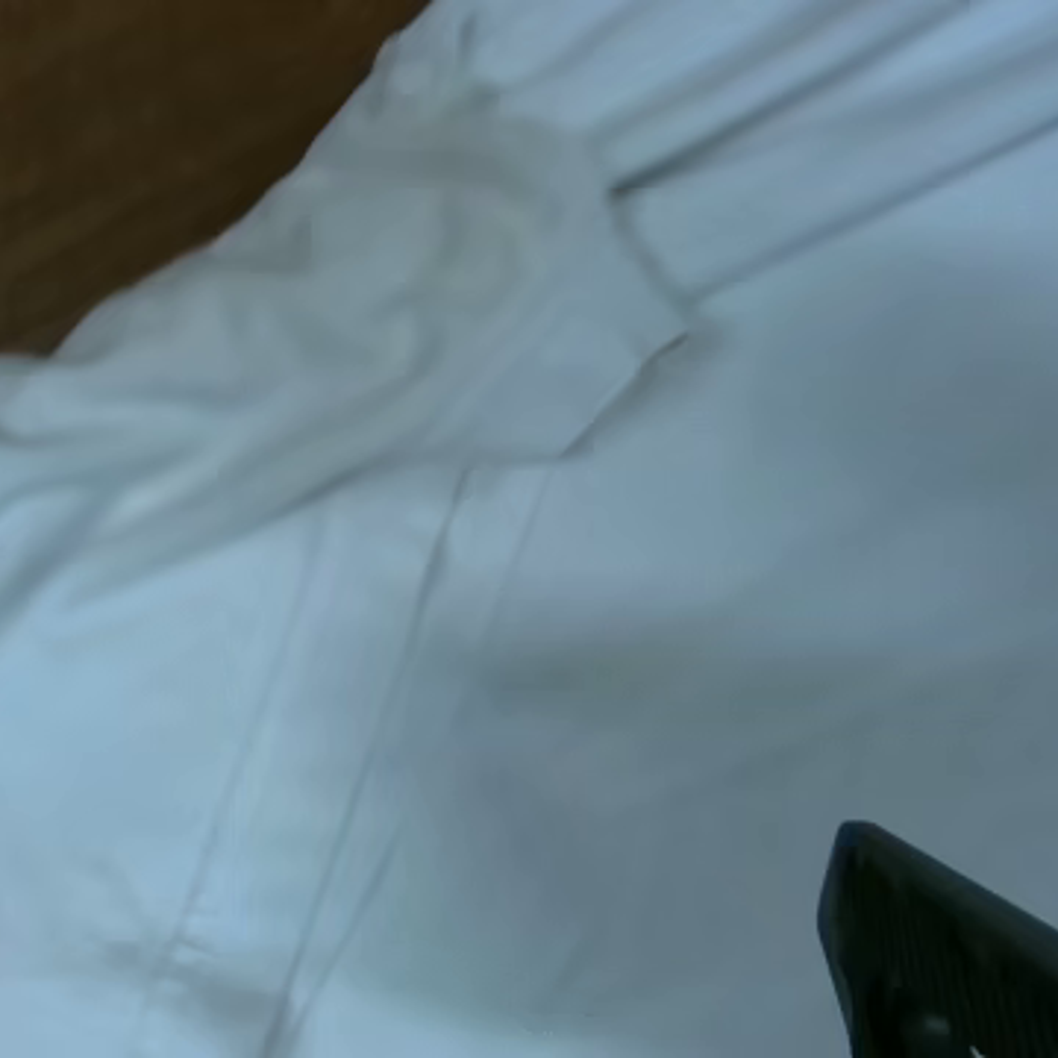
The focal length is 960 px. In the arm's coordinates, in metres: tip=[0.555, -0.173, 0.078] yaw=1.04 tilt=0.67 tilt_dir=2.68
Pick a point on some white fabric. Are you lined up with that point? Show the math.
White fabric: pixel (401, 724)
Where the gripper would land, going straight down: (421, 807)
Offset right in the image: about -0.003 m
Offset up in the image: about 0.015 m
Image right, in the arm's axes = (cos(yaw), sin(yaw)) = (cos(1.04), sin(1.04)) = (0.506, 0.862)
Image up, in the arm's axes = (-sin(yaw), cos(yaw)) = (-0.862, 0.506)
Move = offset right * image right + offset up * image up = -0.003 * (0.506, 0.862) + 0.015 * (-0.862, 0.506) = (-0.014, 0.005) m
Target = tip + move = (0.555, -0.173) + (-0.014, 0.005) = (0.541, -0.168) m
Distance to move = sqrt((-0.014)^2 + 0.005^2) = 0.015 m
Lined up (within 0.02 m)? 0.015 < 0.02, so yes
